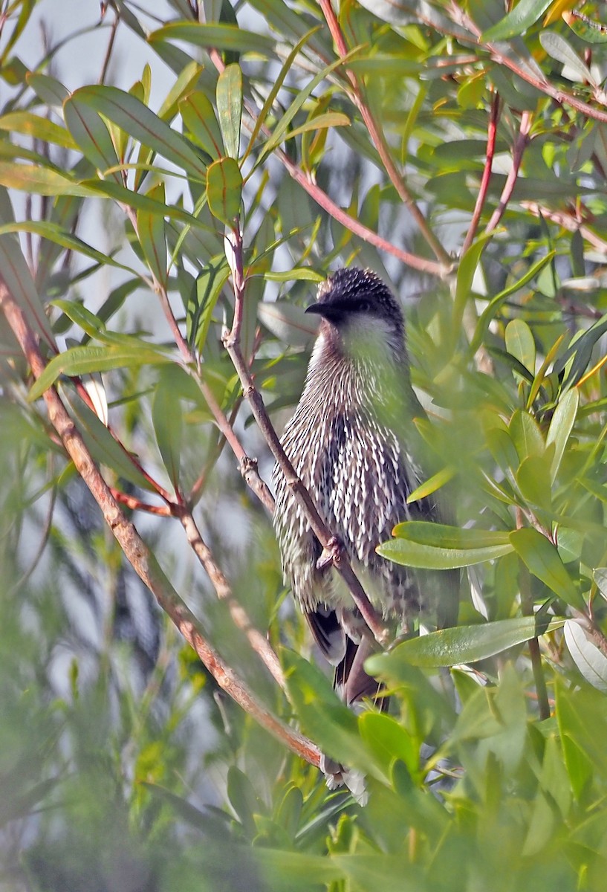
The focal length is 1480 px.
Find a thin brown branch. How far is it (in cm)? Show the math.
Pixel: (284, 460)
Edge pixels: (235, 228), (380, 642)
Span in the image = √((380 − 235)² + (642 − 228)²) = 439 px
Real span ≈ 18.6 cm
Distance = focal length × real span ÷ span in the image = 1480 × 18.6 ÷ 439 = 62.7 cm
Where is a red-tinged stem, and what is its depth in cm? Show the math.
Pixel: (485, 173)
Edge pixels: (463, 253), (498, 94)
Span in the image = √((498 − 463)² + (253 − 94)²) = 163 px
Real span ≈ 7.7 cm
Distance = focal length × real span ÷ span in the image = 1480 × 7.7 ÷ 163 = 69.9 cm
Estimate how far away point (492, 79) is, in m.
0.68
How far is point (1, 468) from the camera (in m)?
0.41
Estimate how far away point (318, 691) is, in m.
0.46
